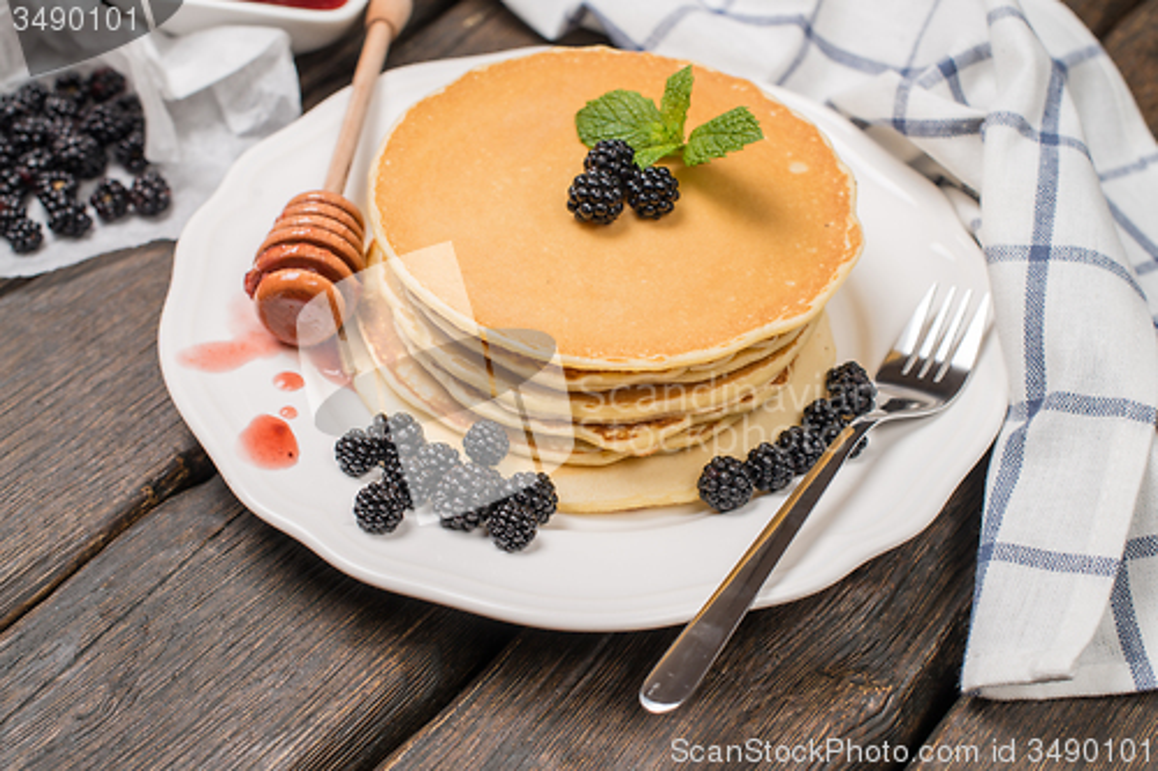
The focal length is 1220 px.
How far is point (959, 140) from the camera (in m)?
0.470
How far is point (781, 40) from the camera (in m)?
0.520
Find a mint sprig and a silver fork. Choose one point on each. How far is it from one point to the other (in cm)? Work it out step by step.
Mint sprig: pixel (665, 123), depth ≈ 41.9 cm
Silver fork: pixel (899, 397), depth ≈ 41.2 cm
Gap across the image ≈ 12.3 cm
Depth gap = 41.9 − 41.2 = 0.7 cm
Total distance = √(gap across the image² + depth gap²) = √(12.3² + 0.7²) = 12.3 cm
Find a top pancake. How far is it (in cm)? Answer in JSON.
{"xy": [621, 267], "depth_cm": 39.7}
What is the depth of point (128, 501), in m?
0.391
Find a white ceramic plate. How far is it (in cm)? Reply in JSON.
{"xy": [577, 545], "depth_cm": 36.8}
